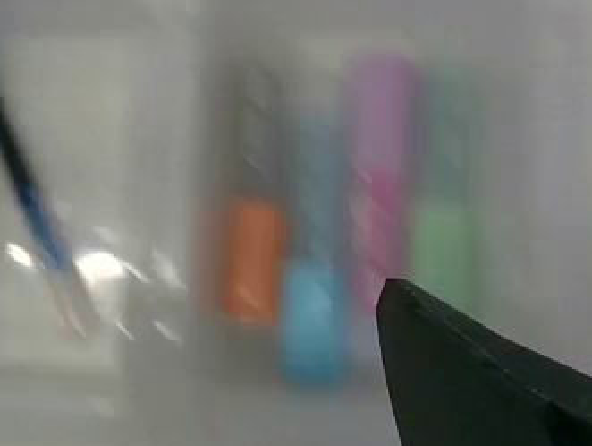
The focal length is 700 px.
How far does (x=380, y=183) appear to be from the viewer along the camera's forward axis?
269 millimetres

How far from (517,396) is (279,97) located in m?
0.208

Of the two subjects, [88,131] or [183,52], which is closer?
[183,52]

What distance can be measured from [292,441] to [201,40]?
0.506ft

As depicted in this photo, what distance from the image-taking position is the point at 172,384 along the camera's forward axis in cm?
19.9

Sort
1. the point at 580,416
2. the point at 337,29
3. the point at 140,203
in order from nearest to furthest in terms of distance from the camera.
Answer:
1. the point at 580,416
2. the point at 140,203
3. the point at 337,29

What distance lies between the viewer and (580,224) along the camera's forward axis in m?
0.283

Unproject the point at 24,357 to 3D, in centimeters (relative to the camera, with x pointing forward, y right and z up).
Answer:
(27.4, -11.0, -5.5)

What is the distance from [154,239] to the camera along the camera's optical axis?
0.672ft

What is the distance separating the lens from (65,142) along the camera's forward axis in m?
0.285

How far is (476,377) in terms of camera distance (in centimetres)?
10.1

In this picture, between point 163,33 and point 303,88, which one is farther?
point 303,88

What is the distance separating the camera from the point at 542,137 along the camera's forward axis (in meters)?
0.288

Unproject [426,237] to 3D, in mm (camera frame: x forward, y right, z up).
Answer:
(267, 47, -5)

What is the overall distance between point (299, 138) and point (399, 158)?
3.9 centimetres

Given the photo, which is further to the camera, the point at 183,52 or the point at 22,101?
the point at 22,101

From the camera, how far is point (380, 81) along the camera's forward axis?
0.274 m

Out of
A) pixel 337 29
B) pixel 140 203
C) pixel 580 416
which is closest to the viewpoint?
pixel 580 416

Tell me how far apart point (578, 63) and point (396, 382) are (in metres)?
0.200

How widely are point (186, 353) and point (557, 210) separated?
6.35 inches

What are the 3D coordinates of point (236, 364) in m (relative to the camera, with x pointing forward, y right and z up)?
(0.274, -0.023, -0.055)

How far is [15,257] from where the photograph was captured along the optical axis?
0.916ft

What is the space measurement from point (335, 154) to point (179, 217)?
89 millimetres
